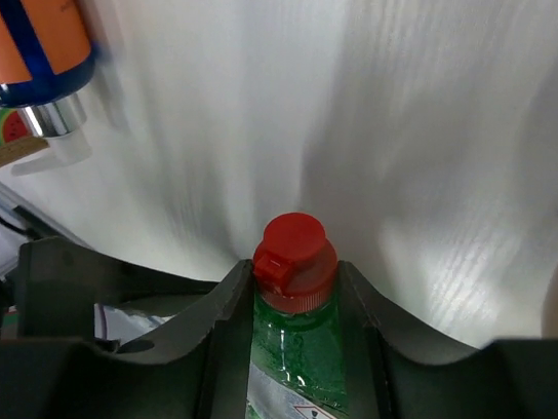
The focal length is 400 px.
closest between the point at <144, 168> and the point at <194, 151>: the point at <194, 151>
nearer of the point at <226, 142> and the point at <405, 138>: the point at <405, 138>
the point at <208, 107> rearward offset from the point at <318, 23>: 57 mm
